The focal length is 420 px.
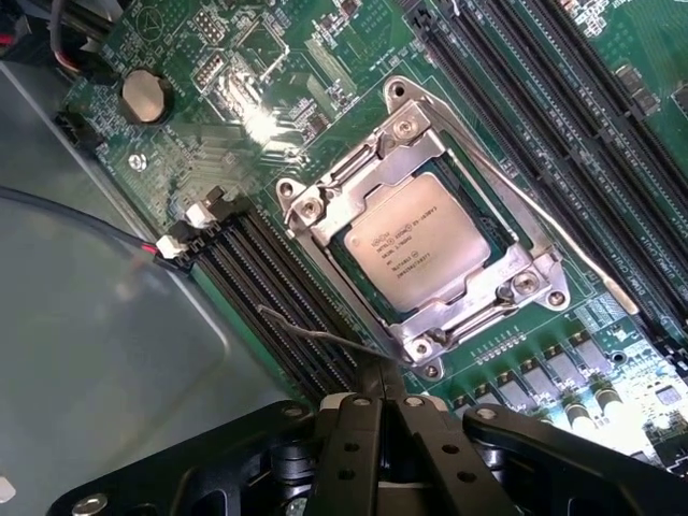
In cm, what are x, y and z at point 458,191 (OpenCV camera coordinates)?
(4.1, -2.5, 15.1)

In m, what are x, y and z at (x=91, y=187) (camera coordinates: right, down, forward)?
(-0.110, -0.033, 0.183)

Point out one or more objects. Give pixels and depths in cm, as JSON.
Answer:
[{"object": "green motherboard", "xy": [269, 63], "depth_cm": 16.0}, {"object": "cpu", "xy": [423, 242], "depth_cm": 15.5}, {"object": "metal retention bracket", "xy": [404, 140], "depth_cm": 14.9}]

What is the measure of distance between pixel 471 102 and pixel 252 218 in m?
0.093

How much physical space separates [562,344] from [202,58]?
0.584 ft

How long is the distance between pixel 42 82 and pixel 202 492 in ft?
0.649

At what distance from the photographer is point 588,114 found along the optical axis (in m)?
0.133

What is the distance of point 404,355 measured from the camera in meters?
0.174

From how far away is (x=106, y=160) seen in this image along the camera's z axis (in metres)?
0.189

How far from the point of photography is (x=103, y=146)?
18.8 centimetres

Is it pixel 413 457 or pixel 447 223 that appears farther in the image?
pixel 447 223

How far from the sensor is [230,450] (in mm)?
89

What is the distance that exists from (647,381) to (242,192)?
0.173 meters

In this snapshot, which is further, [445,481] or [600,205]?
[600,205]

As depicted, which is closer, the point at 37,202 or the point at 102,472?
the point at 102,472

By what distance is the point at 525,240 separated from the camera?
150 mm

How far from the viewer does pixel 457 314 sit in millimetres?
160

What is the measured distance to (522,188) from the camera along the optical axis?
14.7cm
